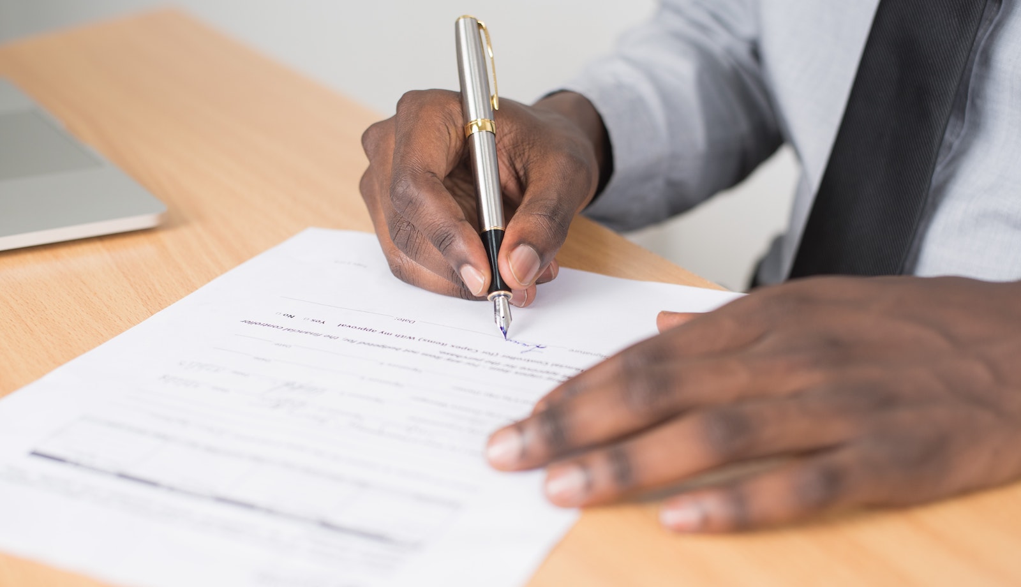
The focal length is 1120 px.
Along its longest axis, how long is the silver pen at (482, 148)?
0.134 meters
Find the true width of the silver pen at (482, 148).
0.010 meters
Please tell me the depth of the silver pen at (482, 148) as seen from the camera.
0.465 meters
